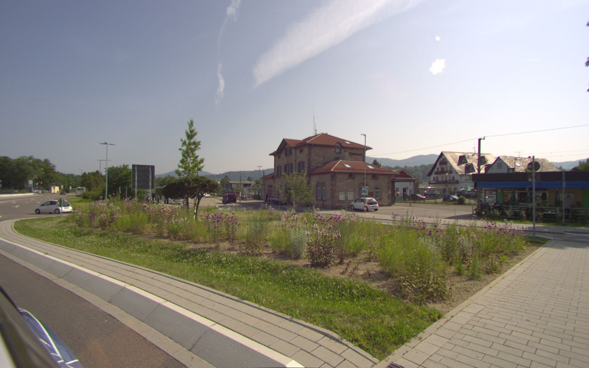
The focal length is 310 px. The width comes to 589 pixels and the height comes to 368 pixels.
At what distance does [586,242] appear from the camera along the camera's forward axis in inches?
448

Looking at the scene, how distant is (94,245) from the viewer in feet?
30.2

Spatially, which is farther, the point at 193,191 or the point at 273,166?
the point at 273,166

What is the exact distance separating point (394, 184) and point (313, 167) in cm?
1289

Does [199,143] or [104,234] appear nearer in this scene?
[104,234]

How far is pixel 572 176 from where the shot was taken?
857 inches

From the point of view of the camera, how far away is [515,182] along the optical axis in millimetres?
24296

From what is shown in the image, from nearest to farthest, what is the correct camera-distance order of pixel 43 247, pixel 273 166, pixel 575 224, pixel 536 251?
pixel 43 247 < pixel 536 251 < pixel 575 224 < pixel 273 166

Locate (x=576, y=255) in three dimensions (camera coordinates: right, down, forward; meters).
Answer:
(7.57, 1.86, 8.08)

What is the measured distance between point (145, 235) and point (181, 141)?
13.6 metres

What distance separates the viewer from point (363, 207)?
34.5 meters

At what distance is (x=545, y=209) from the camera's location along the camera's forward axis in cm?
2328

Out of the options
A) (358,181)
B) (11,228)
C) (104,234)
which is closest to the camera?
(104,234)

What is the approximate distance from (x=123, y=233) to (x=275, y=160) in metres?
44.9

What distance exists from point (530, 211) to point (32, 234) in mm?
30455

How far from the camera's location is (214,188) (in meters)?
15.0

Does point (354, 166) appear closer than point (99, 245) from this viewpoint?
No

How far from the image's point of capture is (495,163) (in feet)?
262

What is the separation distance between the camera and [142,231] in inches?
400

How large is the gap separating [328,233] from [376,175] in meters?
31.4

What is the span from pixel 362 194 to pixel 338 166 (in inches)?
287

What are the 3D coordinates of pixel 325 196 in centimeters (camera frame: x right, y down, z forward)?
(446, 169, 3846)

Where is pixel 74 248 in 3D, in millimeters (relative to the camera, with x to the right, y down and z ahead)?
(-5159, 1535, 7320)
